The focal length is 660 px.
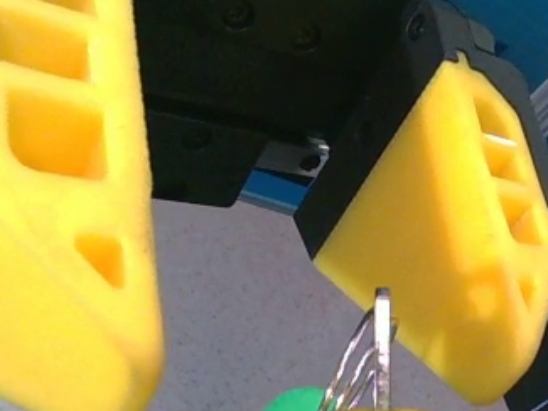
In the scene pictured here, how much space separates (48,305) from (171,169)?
0.279 ft

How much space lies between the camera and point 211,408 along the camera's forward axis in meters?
0.57

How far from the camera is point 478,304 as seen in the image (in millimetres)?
111

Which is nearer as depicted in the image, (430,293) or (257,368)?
(430,293)

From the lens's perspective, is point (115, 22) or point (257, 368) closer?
point (115, 22)

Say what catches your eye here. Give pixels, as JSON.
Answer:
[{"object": "keyring", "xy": [376, 354]}]

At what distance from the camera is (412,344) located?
0.13 metres

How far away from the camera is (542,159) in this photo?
13.0 centimetres

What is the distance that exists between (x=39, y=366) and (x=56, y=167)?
0.076 ft

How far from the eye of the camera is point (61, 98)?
0.258 ft

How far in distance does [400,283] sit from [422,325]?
0.035 ft

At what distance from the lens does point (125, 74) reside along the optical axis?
8.5 cm

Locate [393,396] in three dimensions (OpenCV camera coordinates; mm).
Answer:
(129, 206, 702)

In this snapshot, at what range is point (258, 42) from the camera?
5.45 inches

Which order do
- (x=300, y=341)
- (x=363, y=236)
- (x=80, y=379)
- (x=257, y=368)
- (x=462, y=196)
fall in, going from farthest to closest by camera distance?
(x=300, y=341), (x=257, y=368), (x=363, y=236), (x=462, y=196), (x=80, y=379)

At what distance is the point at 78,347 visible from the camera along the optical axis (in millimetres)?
70

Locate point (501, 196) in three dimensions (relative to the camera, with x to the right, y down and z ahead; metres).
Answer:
(0.042, -0.002, 0.118)
